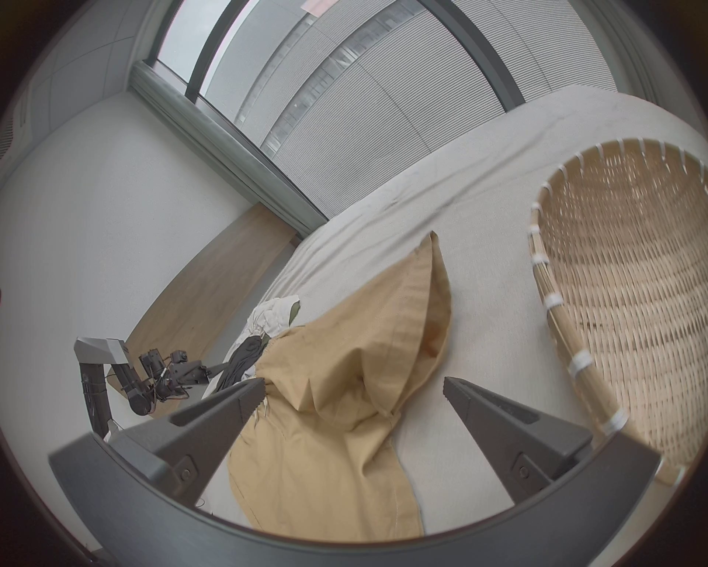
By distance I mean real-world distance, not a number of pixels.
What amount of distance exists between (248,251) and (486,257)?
1.286 meters

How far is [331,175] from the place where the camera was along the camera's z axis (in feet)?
3.786

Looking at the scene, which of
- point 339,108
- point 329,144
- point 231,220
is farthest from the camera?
point 231,220

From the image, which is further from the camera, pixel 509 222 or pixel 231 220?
pixel 231 220

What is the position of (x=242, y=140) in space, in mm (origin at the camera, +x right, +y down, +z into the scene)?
(-806, -1044, 1063)

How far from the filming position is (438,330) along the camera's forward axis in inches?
7.23

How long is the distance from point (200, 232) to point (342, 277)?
1.149 m

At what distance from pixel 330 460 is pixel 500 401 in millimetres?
220

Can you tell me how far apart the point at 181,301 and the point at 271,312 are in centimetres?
66.6

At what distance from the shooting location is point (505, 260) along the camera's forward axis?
19.0 centimetres

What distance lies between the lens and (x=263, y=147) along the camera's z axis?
1129mm

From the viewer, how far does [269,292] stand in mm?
1061

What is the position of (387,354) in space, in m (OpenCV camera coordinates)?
(0.025, 0.052, 0.137)

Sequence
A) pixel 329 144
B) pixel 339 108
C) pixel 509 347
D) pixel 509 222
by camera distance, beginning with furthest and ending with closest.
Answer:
1. pixel 329 144
2. pixel 339 108
3. pixel 509 222
4. pixel 509 347

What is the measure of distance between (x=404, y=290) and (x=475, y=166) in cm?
44.3

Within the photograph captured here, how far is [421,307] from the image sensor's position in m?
0.150

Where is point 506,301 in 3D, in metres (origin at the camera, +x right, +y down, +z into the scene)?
(0.155, 0.017, 0.162)

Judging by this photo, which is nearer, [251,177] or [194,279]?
[194,279]

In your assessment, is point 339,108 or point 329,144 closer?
point 339,108

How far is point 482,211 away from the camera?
0.271 m

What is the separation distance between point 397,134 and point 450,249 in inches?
38.30

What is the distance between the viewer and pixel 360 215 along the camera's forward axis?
0.797m

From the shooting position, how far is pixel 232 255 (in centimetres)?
107.2
